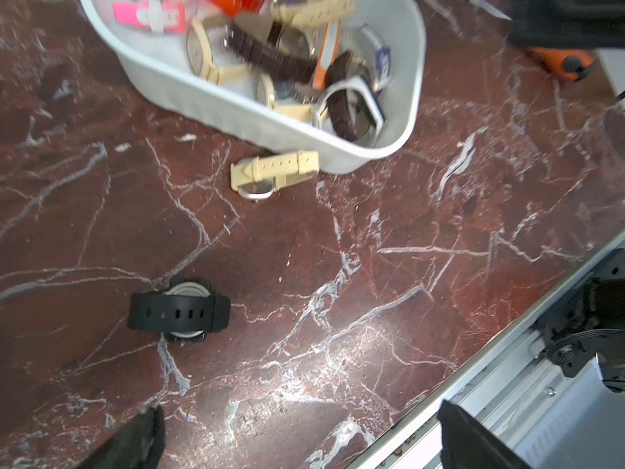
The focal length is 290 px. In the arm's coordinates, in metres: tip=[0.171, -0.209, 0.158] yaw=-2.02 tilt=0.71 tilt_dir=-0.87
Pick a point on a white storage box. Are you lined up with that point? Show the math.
White storage box: at (225, 107)
Spot straight below the gripper: (240, 352)
Error right in the picture ≈ -0.021 m
Error up in the picture ≈ 0.166 m
Picture right, in the arm's axes = (cos(yaw), sin(yaw)) = (cos(-2.02), sin(-2.02)) = (-0.434, -0.901)
Picture up, in the arm's axes = (-sin(yaw), cos(yaw)) = (0.901, -0.434)
Move = error right · picture right + error up · picture up = -0.021 · (-0.434, -0.901) + 0.166 · (0.901, -0.434) = (0.159, -0.053) m
Target = tip + move = (0.171, -0.209) + (0.159, -0.053) = (0.330, -0.262) m
Distance to move = √(0.159² + (-0.053)²) = 0.168 m
Lined up (within 0.02 m)? 0.168 ≥ 0.02, so no
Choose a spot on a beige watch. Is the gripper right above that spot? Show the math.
Beige watch: at (265, 175)
Spot straight below the gripper: (240, 352)
Error right in the picture ≈ 0.012 m
Error up in the picture ≈ 0.130 m
Picture right, in the arm's axes = (cos(yaw), sin(yaw)) = (cos(-2.02), sin(-2.02)) = (-0.434, -0.901)
Picture up, in the arm's axes = (-sin(yaw), cos(yaw)) = (0.901, -0.434)
Move = error right · picture right + error up · picture up = 0.012 · (-0.434, -0.901) + 0.130 · (0.901, -0.434) = (0.112, -0.067) m
Target = tip + move = (0.171, -0.209) + (0.112, -0.067) = (0.283, -0.276) m
Distance to move = √(0.112² + (-0.067)²) = 0.131 m
Lined up (within 0.02 m)? 0.131 ≥ 0.02, so no
